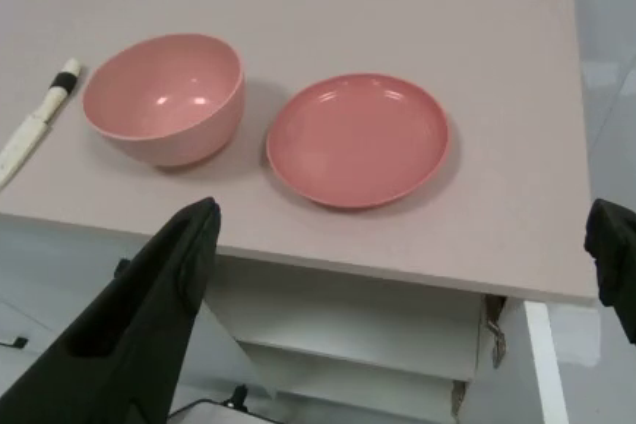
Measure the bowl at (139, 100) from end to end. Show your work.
True size ≈ 15.0 cm
Endpoints: (82, 100), (243, 100)
Size in pixels = 243 - 82 = 161 px
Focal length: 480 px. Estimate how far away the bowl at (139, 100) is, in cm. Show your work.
Depth = focal length × true size / size in pixels = 480 × 15.0 / 161 = 44.7 cm
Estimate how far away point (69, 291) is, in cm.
61.4
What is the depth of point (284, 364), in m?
0.99
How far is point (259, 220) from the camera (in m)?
0.42
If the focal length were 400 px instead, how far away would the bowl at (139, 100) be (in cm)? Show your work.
Depth = focal length × true size / size in pixels = 400 × 15.0 / 161 = 37.3 cm
